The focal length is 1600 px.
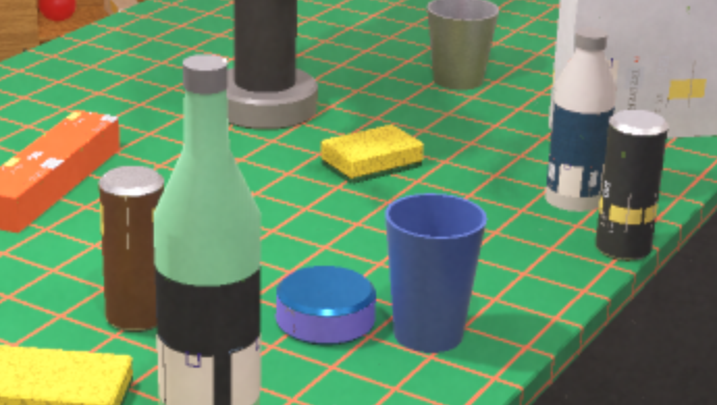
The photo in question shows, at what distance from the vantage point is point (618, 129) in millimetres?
1442

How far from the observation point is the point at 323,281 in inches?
53.73

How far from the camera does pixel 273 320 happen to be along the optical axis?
1.371 m

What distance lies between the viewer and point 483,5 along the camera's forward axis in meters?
1.884

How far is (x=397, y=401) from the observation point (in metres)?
1.262

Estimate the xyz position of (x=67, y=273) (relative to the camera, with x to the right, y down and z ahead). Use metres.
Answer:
(-0.262, 0.064, 1.436)

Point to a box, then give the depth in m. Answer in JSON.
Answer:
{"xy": [44, 171], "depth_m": 1.541}

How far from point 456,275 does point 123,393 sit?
0.283 m

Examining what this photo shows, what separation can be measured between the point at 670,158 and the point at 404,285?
0.512 m

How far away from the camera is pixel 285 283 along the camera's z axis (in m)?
1.359

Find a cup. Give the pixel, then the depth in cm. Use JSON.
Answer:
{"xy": [433, 268], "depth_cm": 128.6}

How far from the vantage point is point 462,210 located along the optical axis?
4.392ft

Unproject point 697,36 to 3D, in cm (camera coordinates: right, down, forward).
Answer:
(36.0, -17.6, 171.1)

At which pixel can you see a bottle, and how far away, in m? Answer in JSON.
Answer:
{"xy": [208, 283], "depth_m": 1.112}

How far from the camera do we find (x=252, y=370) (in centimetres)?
116.6
